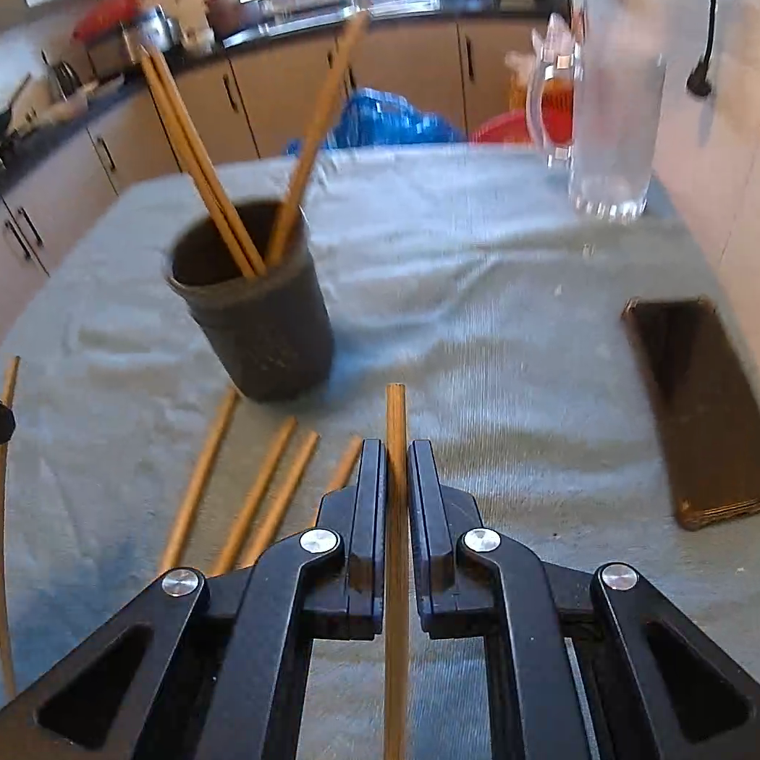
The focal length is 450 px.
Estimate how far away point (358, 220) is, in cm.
40.2
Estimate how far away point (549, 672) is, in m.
0.04
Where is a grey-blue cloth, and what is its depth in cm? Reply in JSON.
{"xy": [467, 286], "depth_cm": 32.2}
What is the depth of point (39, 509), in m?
0.23
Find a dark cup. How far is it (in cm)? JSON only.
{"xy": [266, 325], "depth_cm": 22.6}
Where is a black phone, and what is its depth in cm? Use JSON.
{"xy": [720, 456], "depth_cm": 19.5}
